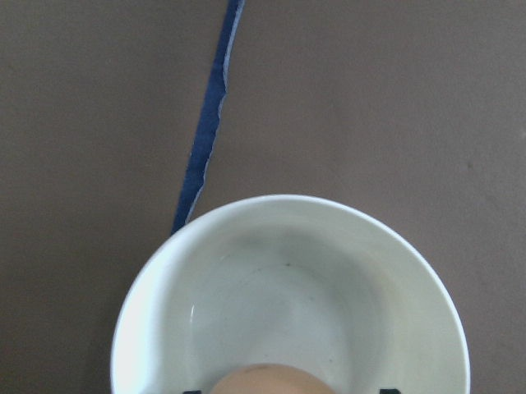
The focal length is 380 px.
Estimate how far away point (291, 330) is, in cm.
17.6
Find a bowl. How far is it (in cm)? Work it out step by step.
Pixel: (300, 282)
Endpoints: (290, 195), (290, 364)
Apparent size = 364 - 195 = 169 px
Physical size ≈ 7.9 cm
Depth = focal length × physical size / apparent size = 380 × 7.9 / 169 = 17.8 cm
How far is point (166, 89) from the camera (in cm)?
18.6
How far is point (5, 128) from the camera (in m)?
0.191
